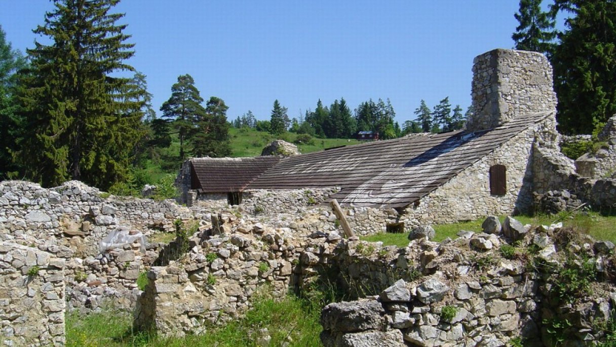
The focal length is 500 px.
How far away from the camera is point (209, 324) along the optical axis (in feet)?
24.0

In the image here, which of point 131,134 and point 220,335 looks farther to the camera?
point 131,134

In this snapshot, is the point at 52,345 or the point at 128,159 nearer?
the point at 52,345

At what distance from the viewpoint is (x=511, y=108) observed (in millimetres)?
17328

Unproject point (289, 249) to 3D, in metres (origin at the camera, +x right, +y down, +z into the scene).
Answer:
(-0.31, 1.27, 8.35)

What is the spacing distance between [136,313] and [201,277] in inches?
46.8

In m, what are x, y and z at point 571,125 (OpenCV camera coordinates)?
(16.60, -3.02, 31.59)

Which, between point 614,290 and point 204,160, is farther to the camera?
point 204,160

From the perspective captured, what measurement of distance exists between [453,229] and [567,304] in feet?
24.6

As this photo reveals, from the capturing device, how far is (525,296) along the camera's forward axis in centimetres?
596

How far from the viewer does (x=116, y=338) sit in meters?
7.26

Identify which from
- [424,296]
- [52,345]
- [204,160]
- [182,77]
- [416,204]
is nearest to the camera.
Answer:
[424,296]

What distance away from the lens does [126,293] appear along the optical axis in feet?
30.8

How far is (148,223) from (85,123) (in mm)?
15441

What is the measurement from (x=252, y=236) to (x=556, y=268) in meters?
4.44

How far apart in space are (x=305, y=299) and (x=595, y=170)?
1307 centimetres

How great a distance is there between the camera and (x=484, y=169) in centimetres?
1523

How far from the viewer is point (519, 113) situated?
57.4 feet

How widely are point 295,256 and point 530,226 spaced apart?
3.73 metres

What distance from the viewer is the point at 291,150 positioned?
33.0 metres

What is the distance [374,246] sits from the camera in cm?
763

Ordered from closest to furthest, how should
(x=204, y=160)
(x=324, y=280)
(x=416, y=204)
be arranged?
(x=324, y=280) < (x=416, y=204) < (x=204, y=160)

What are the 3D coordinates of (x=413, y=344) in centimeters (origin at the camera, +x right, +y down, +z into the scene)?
(111, 181, 531)
